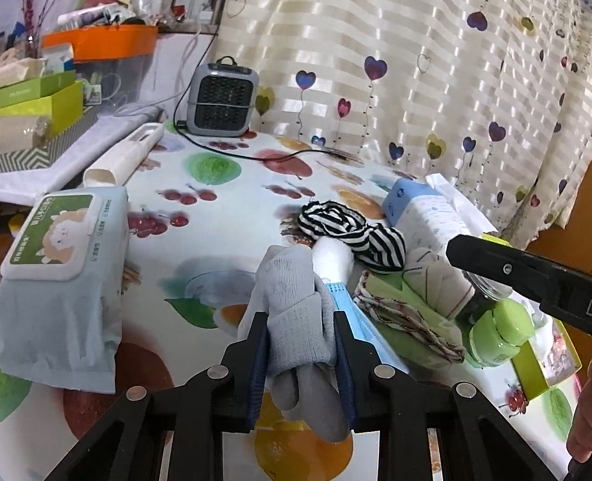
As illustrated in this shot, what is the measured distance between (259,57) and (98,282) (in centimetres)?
59.1

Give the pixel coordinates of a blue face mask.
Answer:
[356,316]

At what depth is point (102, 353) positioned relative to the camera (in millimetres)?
107

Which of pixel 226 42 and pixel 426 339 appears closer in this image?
pixel 426 339

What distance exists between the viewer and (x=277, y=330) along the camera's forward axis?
10.0 cm

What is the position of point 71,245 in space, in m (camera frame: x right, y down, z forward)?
(-0.135, 0.002, 0.123)

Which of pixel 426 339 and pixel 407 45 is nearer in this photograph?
pixel 426 339

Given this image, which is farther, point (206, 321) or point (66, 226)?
point (206, 321)

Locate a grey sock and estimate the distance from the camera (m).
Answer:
(294, 294), 0.110 m

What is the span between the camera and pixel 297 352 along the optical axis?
92 millimetres

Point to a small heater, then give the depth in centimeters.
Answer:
(224, 100), 41.3 centimeters

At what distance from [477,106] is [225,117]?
2.177 ft

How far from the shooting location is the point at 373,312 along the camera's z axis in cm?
19.6

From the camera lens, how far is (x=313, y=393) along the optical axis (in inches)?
3.41

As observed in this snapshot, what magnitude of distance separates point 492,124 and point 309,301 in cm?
90.7

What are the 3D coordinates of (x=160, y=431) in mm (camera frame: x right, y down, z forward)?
(-41, 57, 60)

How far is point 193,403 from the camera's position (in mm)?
61

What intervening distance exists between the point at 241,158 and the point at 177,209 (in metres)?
0.171

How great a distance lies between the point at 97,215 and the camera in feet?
0.504

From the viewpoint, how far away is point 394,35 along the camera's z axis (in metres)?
0.495

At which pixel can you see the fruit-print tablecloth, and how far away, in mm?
(210, 223), 272 mm
